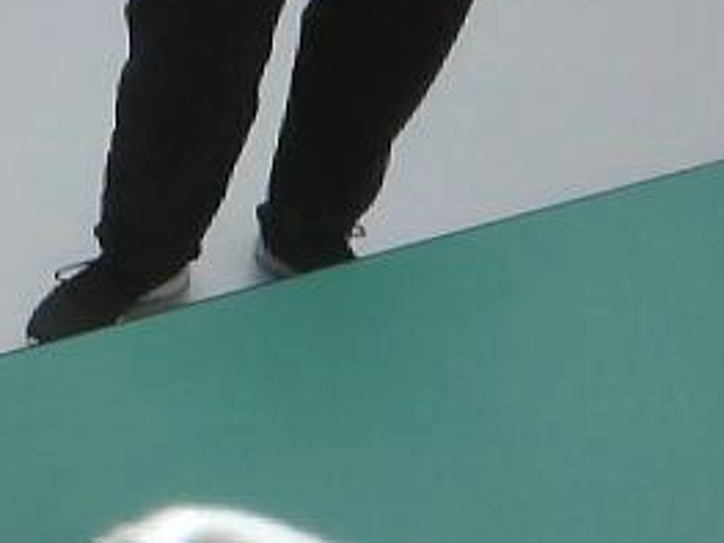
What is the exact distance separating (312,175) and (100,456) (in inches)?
43.33

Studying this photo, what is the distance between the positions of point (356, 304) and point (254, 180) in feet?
4.16

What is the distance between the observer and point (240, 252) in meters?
1.97

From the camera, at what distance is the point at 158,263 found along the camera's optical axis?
5.808 feet

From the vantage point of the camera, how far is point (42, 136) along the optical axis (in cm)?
207.1

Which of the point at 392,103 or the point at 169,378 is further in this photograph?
the point at 392,103

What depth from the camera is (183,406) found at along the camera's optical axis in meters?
0.73

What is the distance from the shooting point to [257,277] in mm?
1949

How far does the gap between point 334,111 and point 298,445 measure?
3.252ft

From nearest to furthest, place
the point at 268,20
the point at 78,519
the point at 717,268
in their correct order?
the point at 78,519 < the point at 717,268 < the point at 268,20

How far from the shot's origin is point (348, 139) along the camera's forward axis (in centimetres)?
169.8

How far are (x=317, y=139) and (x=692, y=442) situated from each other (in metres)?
1.02

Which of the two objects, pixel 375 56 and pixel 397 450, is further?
pixel 375 56

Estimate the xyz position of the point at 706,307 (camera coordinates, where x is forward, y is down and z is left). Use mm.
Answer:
(833, 21, -196)

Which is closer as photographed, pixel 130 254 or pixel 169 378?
pixel 169 378

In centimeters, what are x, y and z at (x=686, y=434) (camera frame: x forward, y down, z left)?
(75.8, 8.7, -16.9)

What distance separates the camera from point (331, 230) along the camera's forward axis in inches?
73.03

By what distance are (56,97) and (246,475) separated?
61.17 inches

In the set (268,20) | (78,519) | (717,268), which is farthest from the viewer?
(268,20)

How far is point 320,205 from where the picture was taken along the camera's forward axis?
5.934 feet

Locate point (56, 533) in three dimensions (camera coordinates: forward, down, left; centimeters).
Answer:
(65.7, 13.0, 15.0)

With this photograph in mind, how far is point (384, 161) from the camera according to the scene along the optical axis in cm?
177.3
